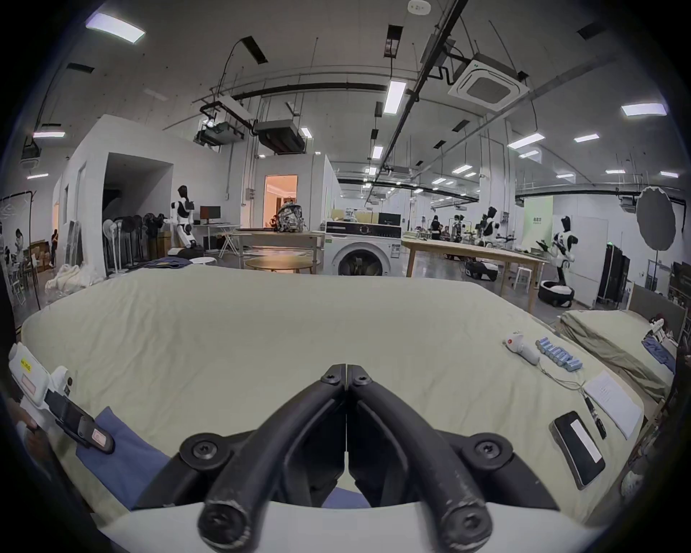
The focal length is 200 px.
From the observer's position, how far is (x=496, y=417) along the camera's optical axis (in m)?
0.224

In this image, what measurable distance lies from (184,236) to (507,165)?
8.989 m

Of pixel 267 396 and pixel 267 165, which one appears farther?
pixel 267 165

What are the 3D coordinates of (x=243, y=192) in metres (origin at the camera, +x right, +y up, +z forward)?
(-3.137, 2.593, 5.481)

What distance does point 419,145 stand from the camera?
7.748m

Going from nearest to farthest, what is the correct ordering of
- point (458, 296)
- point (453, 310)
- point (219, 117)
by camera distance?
point (453, 310)
point (458, 296)
point (219, 117)

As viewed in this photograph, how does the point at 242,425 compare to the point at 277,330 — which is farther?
the point at 277,330

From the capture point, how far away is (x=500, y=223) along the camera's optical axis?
5151mm

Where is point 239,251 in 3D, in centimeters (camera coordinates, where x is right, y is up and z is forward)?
(-105.3, 24.9, 185.2)

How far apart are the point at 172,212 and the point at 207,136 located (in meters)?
3.126

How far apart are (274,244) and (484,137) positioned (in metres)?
7.557

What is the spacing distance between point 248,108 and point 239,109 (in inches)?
81.40

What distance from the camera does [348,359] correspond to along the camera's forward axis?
40.4 cm

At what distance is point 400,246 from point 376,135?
8.466 metres

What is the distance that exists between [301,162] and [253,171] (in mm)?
1630

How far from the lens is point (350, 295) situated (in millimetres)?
780

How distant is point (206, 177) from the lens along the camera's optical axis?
15.086 ft

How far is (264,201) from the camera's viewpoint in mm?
6204

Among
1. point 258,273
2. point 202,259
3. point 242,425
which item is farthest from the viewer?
point 202,259

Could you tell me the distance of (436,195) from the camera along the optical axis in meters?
7.497

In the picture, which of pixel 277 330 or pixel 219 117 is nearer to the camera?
pixel 277 330

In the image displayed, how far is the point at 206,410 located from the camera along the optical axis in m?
0.224

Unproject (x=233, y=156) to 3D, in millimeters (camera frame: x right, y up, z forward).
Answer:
(-3513, 3750, 5081)
